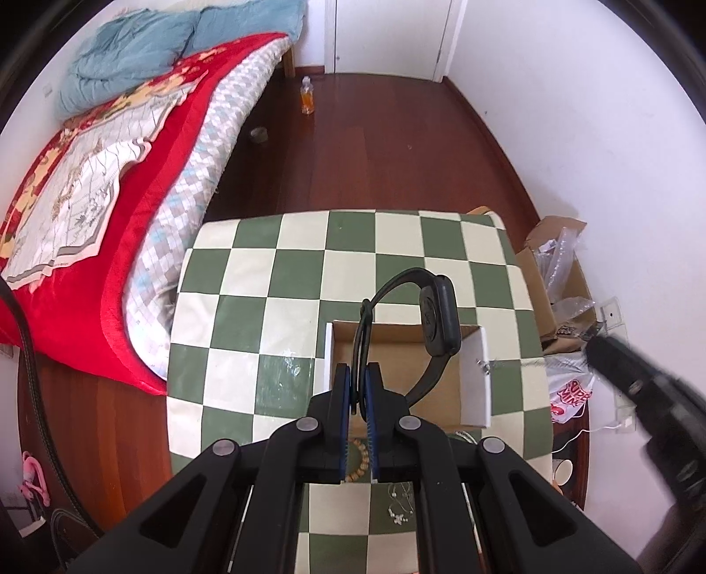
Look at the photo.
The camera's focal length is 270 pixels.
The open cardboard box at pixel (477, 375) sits 285 mm from the camera.
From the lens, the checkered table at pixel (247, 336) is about 339 mm away.
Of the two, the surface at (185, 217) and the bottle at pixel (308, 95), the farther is the bottle at pixel (308, 95).
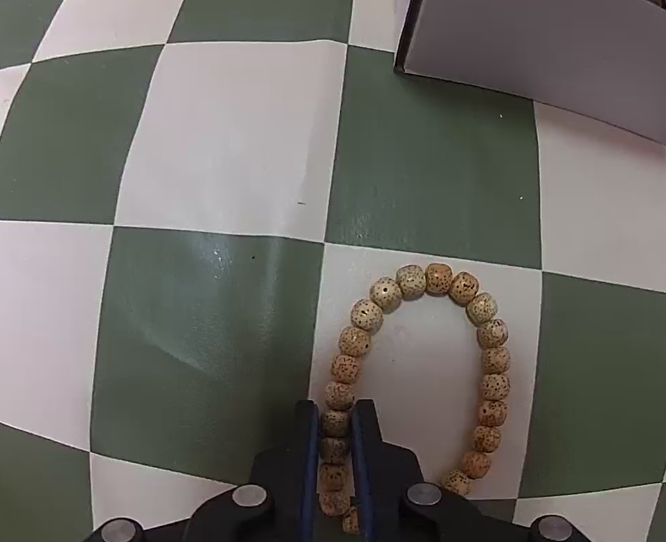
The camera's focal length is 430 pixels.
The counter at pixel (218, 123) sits 140 mm from the camera.
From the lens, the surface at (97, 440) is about 120 mm away.
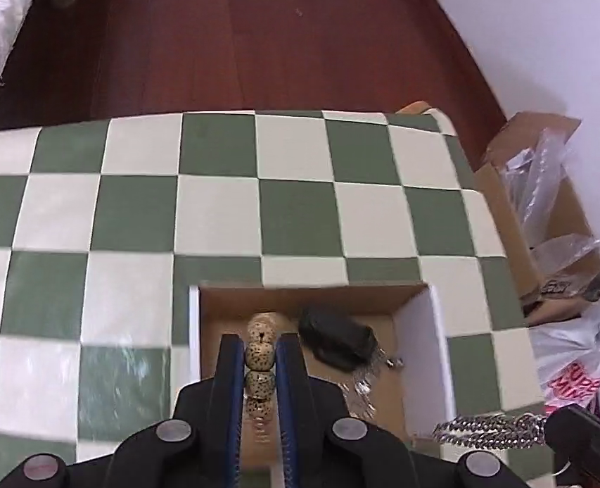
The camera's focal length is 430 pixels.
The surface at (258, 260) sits 368 mm from the camera.
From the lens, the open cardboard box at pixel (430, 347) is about 312 mm away.
